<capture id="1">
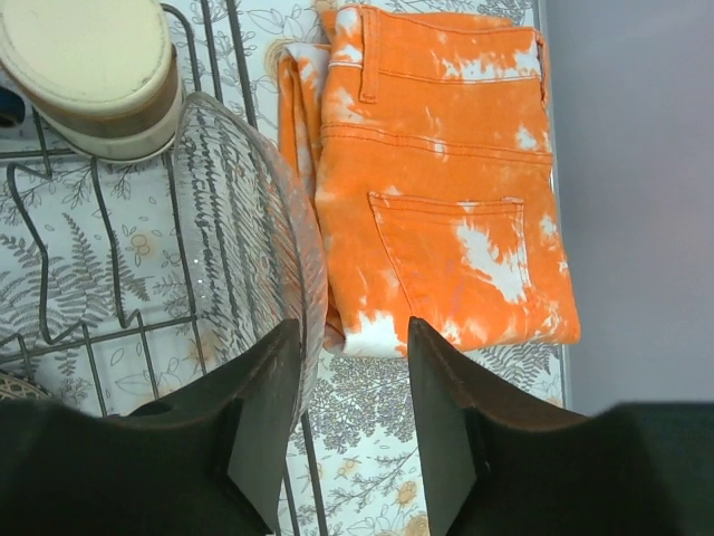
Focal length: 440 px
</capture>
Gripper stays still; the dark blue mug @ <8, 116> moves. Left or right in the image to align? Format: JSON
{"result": "right"}
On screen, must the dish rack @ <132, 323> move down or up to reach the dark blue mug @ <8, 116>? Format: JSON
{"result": "up"}
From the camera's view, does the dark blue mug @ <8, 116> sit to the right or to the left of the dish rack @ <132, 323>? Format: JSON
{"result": "left"}
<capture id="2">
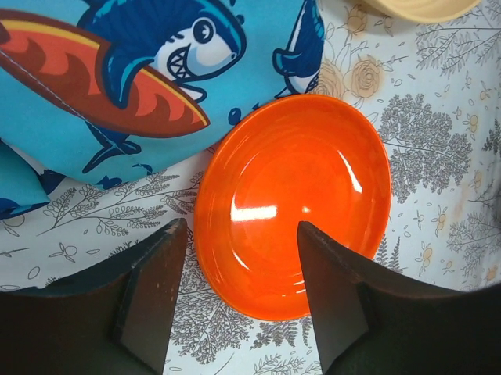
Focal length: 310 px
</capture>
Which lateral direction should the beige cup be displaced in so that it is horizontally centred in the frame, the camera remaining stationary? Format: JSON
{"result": "left"}
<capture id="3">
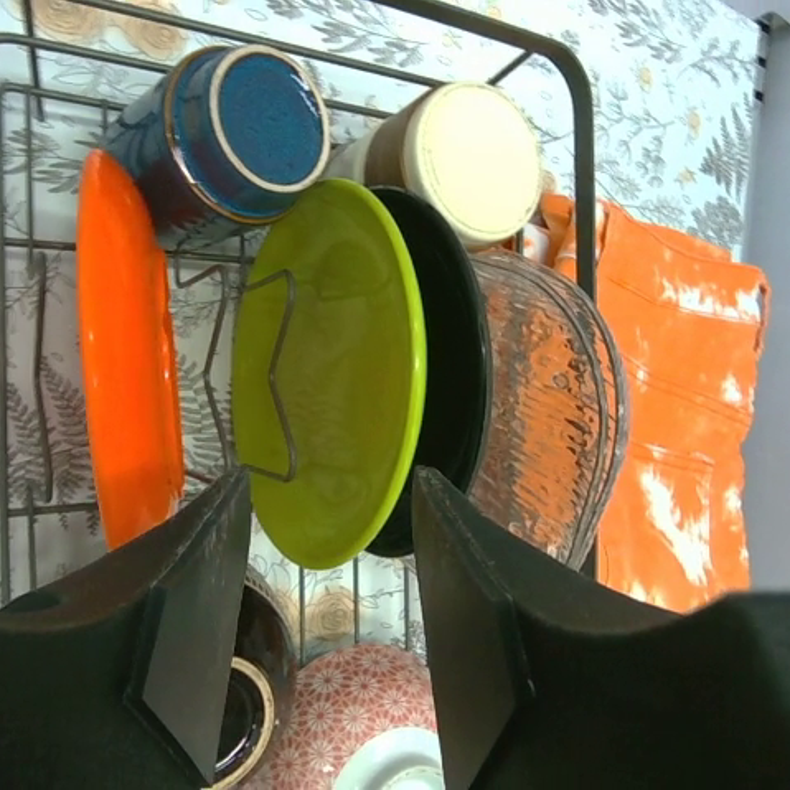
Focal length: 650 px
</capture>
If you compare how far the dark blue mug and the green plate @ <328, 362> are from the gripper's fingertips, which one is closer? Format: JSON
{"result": "green plate"}
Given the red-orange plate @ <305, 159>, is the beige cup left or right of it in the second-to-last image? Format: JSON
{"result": "right"}
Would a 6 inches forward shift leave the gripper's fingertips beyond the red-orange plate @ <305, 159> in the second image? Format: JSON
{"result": true}
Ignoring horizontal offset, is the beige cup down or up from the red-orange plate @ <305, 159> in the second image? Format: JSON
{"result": "up"}
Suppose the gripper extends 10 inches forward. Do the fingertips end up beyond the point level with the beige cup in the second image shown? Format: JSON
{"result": true}
